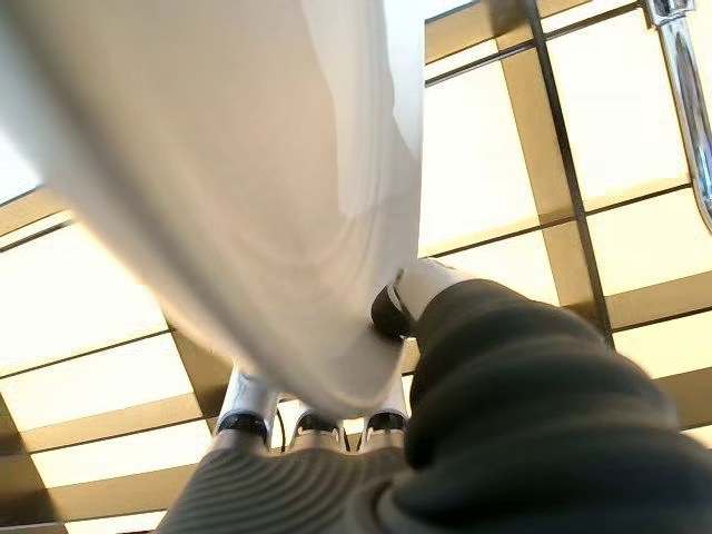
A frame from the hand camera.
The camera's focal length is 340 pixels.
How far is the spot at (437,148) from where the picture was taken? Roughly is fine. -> 448 millimetres
